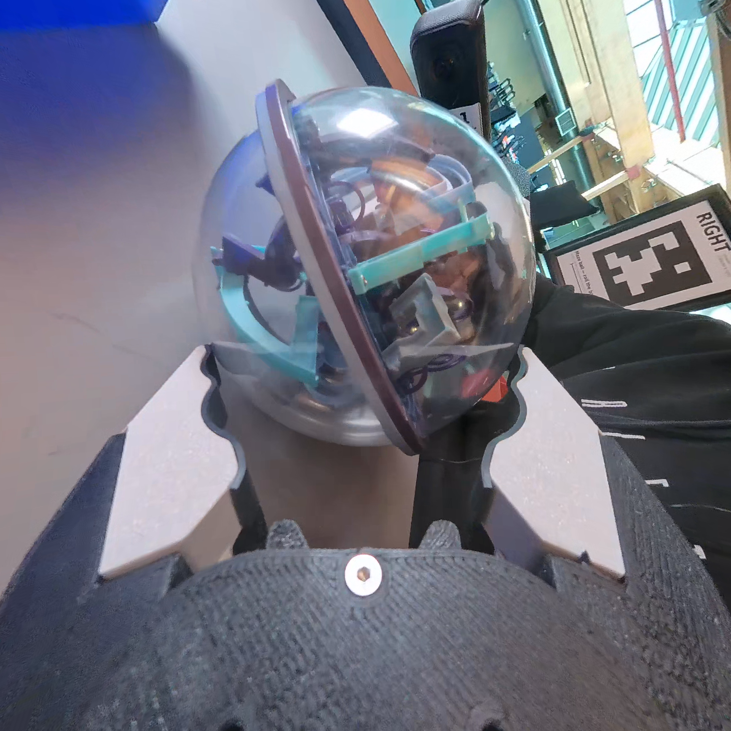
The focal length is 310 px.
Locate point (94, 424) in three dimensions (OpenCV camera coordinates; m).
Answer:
(-0.110, 0.024, 0.124)

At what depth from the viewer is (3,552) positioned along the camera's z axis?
0.097 meters

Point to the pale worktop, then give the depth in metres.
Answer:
[99, 237], 0.147 metres

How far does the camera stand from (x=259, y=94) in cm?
9.0

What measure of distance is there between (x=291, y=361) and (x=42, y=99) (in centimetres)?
19.1

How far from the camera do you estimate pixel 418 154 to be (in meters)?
0.102

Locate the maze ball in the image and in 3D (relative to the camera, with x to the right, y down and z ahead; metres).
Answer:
(367, 269), at (0.001, -0.027, 0.085)

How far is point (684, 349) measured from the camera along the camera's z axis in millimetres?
309

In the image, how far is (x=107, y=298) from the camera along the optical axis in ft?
0.466

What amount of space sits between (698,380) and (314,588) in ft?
1.283

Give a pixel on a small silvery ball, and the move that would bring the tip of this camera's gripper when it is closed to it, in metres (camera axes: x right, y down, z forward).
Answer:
[458,307], offset (0.031, -0.005, -0.051)

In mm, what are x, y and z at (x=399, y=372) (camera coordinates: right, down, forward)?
(11, 2, 96)

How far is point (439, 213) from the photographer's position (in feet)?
0.319

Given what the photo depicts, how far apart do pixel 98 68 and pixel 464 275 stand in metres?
0.244

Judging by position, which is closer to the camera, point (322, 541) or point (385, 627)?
point (385, 627)

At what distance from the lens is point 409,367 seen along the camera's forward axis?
9.7 centimetres

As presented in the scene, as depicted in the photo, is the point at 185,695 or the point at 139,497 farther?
the point at 139,497

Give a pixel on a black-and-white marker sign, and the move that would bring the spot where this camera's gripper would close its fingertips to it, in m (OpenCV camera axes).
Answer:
(648, 261), offset (0.595, -0.204, 0.491)

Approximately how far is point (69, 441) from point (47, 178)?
0.120m

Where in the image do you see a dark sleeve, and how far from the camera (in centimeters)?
(633, 375), 29.8 centimeters

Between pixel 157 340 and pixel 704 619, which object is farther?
pixel 157 340

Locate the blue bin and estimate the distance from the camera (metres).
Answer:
(79, 11), 0.164 metres

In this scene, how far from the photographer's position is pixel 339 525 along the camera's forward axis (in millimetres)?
198
